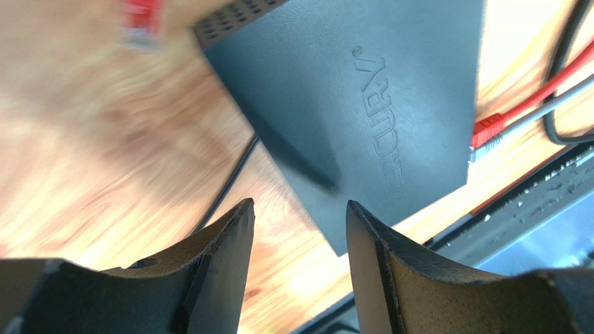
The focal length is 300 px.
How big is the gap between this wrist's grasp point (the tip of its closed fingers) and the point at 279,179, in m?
0.027

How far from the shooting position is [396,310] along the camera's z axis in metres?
0.071

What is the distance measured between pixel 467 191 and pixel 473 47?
6.99 inches

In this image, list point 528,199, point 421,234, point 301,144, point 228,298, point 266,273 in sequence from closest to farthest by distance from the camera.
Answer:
point 228,298
point 301,144
point 266,273
point 421,234
point 528,199

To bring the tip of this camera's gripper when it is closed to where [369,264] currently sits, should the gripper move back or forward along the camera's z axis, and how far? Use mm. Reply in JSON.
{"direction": "back", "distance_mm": 52}

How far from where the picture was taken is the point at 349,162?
0.140 m

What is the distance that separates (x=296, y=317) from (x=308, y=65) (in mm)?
282

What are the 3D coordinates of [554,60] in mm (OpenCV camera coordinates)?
(161, -70, 189)

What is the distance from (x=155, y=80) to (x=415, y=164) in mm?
129

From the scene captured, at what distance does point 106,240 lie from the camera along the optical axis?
0.499 feet

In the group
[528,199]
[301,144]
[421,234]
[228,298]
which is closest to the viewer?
[228,298]

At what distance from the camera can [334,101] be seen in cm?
11.4

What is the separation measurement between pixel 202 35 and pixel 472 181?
9.65 inches

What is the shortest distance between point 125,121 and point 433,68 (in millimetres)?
124

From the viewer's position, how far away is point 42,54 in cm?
9.4

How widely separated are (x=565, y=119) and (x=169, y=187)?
305 millimetres

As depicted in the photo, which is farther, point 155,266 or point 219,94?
point 219,94

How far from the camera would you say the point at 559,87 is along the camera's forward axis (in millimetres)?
212

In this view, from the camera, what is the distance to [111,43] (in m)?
0.099

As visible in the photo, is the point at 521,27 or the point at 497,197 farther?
the point at 497,197

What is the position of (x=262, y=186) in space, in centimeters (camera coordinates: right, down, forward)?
(-2.2, 0.9, 16.8)

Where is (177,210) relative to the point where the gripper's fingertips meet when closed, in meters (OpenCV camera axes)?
(-0.063, 0.002, 0.007)

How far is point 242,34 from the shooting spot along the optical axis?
0.086 metres

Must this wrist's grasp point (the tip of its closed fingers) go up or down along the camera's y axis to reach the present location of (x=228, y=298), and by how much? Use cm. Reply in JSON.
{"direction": "down", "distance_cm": 2.3}

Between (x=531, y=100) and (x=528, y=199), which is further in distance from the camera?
(x=528, y=199)

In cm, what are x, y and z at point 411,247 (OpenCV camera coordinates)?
(3.3, 2.3, 8.9)

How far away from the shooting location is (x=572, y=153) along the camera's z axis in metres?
0.300
